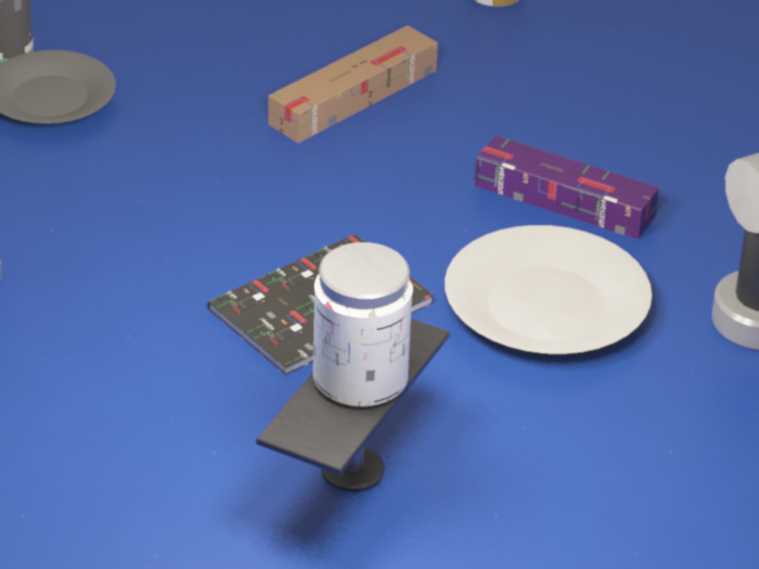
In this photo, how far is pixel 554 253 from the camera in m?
2.620

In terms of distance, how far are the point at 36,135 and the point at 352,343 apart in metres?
0.681

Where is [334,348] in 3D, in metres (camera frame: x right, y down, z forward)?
(-0.039, 0.056, 2.238)

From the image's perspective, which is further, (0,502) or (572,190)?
(572,190)

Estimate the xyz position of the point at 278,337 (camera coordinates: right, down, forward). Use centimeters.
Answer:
(-9.8, 5.1, 250.2)

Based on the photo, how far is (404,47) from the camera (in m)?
2.860

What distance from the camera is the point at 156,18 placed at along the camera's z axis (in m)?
2.964

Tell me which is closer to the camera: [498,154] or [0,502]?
[0,502]

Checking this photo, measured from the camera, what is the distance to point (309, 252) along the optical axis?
8.615 ft

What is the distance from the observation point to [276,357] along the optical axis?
2478 mm

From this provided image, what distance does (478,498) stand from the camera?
7.695 feet

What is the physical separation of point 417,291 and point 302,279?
116 mm

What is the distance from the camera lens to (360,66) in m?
2.828

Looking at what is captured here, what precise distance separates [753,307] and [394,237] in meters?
0.381

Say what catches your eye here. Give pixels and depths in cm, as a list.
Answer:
- plate [53, 86]: 284.0 cm

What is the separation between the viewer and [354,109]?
9.251ft

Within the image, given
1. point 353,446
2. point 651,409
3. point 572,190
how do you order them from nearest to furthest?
point 353,446
point 651,409
point 572,190

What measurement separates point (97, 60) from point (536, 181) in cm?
52.9
